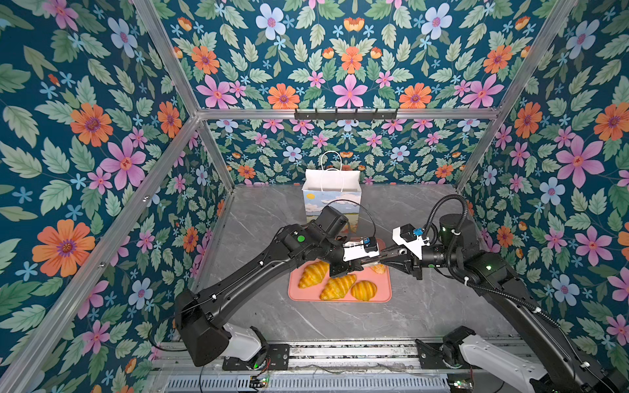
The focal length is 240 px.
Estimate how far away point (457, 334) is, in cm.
67.5
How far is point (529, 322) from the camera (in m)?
0.428
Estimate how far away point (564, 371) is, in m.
0.394
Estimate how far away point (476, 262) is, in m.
0.492
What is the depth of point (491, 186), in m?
1.033
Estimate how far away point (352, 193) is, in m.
0.851
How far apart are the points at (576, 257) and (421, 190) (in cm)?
63.5
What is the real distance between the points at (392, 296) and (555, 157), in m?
0.679
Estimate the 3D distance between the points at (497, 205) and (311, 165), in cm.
83.6
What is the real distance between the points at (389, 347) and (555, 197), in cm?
70.2
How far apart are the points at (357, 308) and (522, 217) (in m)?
0.687
